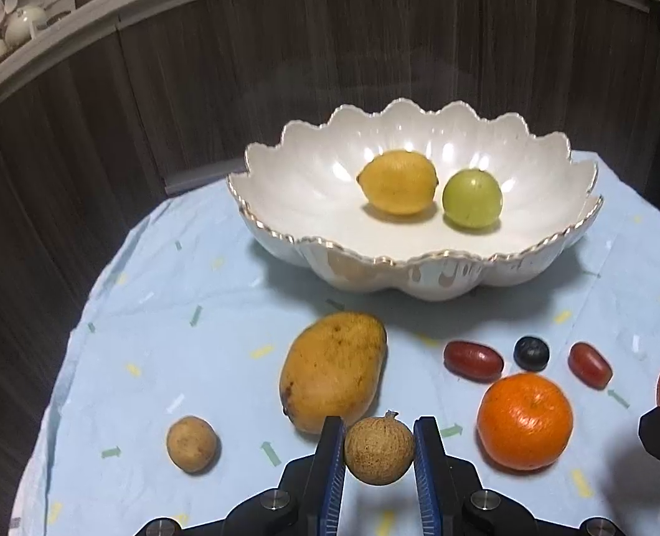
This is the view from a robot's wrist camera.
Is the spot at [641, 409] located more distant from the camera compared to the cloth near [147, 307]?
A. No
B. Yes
A
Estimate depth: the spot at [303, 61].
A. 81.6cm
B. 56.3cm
B
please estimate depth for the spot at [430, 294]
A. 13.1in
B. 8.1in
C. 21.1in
B
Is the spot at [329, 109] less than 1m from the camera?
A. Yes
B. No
A
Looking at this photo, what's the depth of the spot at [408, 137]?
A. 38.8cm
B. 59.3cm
A
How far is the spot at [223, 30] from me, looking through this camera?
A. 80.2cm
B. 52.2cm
B
